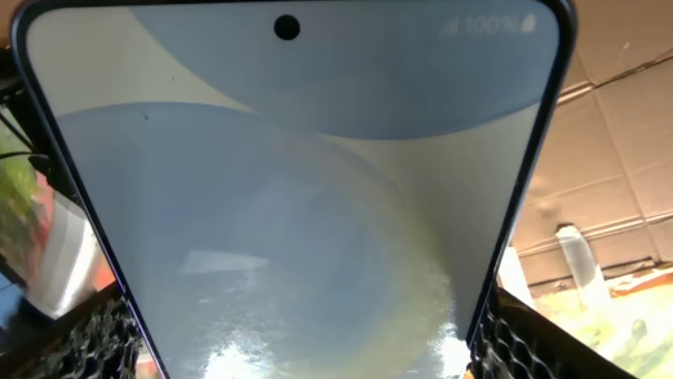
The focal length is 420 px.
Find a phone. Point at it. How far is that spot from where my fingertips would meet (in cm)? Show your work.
Where the fingertips would meet: pixel (310, 303), depth ~ 9.5 cm
Phone: pixel (295, 114), depth ~ 6.6 cm
Forward = object depth - fingertip depth = 6.6 - 9.5 = -2.9 cm
Right of the fingertips ~ -0.2 cm
Down from the fingertips ~ -4.0 cm
Distance = sqrt(forward**2 + right**2 + down**2) = sqrt((-2.9)**2 + (-0.2)**2 + (-4.0)**2) = 4.9 cm
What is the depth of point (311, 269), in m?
0.085
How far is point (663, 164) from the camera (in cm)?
80.0
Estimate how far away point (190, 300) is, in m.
0.091
